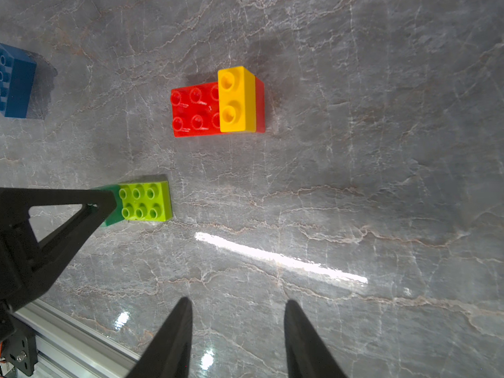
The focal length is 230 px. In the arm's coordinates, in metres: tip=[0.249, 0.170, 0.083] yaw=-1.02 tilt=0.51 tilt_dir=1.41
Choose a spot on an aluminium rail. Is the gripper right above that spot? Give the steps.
Aluminium rail: at (74, 351)
Going straight down, the gripper lands at: (278, 243)
Error right in the image ~ -0.259 m
Error up in the image ~ -0.180 m
Image right, in the arm's axes = (cos(yaw), sin(yaw)) = (cos(-1.02), sin(-1.02)) = (0.523, -0.852)
Image up, in the arm's axes = (-sin(yaw), cos(yaw)) = (0.852, 0.523)
Move = error right * image right + error up * image up = -0.259 * (0.523, -0.852) + (-0.180) * (0.852, 0.523) = (-0.289, 0.127) m
New position = tip + move = (0.249, 0.170) + (-0.289, 0.127) = (-0.040, 0.297) m
Distance to move = sqrt((-0.289)**2 + 0.127**2) = 0.316 m
Lined up (within 0.02 m)? 0.316 >= 0.02, so no
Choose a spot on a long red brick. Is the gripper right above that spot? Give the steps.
Long red brick: at (196, 107)
Going straight down, the gripper lands at: (278, 243)
Error right in the image ~ -0.055 m
Error up in the image ~ 0.089 m
Image right, in the arm's axes = (cos(yaw), sin(yaw)) = (cos(-1.02), sin(-1.02)) = (0.523, -0.852)
Image up, in the arm's axes = (-sin(yaw), cos(yaw)) = (0.852, 0.523)
Move = error right * image right + error up * image up = -0.055 * (0.523, -0.852) + 0.089 * (0.852, 0.523) = (0.047, 0.093) m
New position = tip + move = (0.249, 0.170) + (0.047, 0.093) = (0.296, 0.263) m
Distance to move = sqrt(0.047**2 + 0.093**2) = 0.104 m
Lined up (within 0.02 m)? 0.104 >= 0.02, so no
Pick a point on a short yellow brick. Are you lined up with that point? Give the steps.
Short yellow brick: at (236, 99)
Going straight down, the gripper lands at: (278, 243)
Error right in the image ~ -0.017 m
Error up in the image ~ 0.088 m
Image right, in the arm's axes = (cos(yaw), sin(yaw)) = (cos(-1.02), sin(-1.02)) = (0.523, -0.852)
Image up, in the arm's axes = (-sin(yaw), cos(yaw)) = (0.852, 0.523)
Move = error right * image right + error up * image up = -0.017 * (0.523, -0.852) + 0.088 * (0.852, 0.523) = (0.066, 0.061) m
New position = tip + move = (0.249, 0.170) + (0.066, 0.061) = (0.315, 0.231) m
Distance to move = sqrt(0.066**2 + 0.061**2) = 0.090 m
Lined up (within 0.02 m)? 0.090 >= 0.02, so no
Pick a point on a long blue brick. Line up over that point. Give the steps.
Long blue brick: at (19, 81)
Going straight down, the gripper lands at: (278, 243)
Error right in the image ~ -0.283 m
Error up in the image ~ 0.128 m
Image right, in the arm's axes = (cos(yaw), sin(yaw)) = (cos(-1.02), sin(-1.02)) = (0.523, -0.852)
Image up, in the arm's axes = (-sin(yaw), cos(yaw)) = (0.852, 0.523)
Move = error right * image right + error up * image up = -0.283 * (0.523, -0.852) + 0.128 * (0.852, 0.523) = (-0.039, 0.308) m
New position = tip + move = (0.249, 0.170) + (-0.039, 0.308) = (0.210, 0.478) m
Distance to move = sqrt((-0.039)**2 + 0.308**2) = 0.310 m
Already lined up (within 0.02 m)? 0.310 >= 0.02, so no
